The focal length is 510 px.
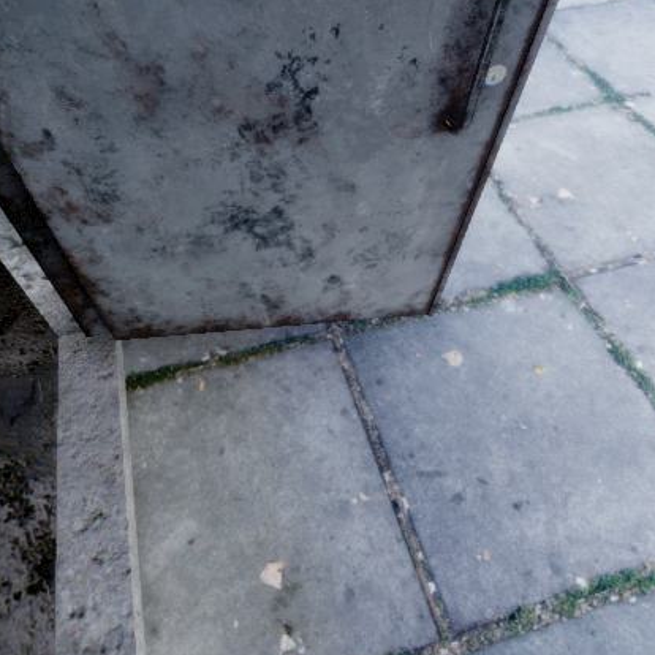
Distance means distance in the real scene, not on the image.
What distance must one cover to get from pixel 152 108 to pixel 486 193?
5.91 feet

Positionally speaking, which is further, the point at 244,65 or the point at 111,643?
the point at 111,643

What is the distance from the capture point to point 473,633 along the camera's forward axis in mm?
1536

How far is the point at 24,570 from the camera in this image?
4.72ft

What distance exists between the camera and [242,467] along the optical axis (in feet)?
5.62

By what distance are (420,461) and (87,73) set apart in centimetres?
147

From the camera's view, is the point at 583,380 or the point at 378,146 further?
the point at 583,380

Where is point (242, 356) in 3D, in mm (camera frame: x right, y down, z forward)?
(-325, 100, 1913)

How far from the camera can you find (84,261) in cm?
141

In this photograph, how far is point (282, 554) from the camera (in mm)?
1597

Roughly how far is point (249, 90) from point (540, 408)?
147 cm

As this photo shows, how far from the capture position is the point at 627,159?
8.46 feet

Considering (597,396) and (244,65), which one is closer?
(244,65)

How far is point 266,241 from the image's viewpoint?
1.44 m

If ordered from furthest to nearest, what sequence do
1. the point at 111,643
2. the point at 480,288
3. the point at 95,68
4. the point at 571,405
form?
the point at 480,288 > the point at 571,405 > the point at 111,643 > the point at 95,68

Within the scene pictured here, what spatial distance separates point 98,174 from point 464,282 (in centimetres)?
150

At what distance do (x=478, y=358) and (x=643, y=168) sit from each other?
147 centimetres

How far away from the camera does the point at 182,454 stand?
1.72m

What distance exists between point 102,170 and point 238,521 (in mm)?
1114

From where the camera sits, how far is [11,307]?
1849 millimetres

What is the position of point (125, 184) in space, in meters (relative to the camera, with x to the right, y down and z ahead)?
(-0.50, -0.36, 1.18)

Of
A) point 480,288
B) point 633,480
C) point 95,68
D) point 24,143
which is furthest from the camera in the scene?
point 480,288

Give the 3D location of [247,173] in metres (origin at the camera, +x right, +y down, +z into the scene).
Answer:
(-0.20, -0.39, 1.21)
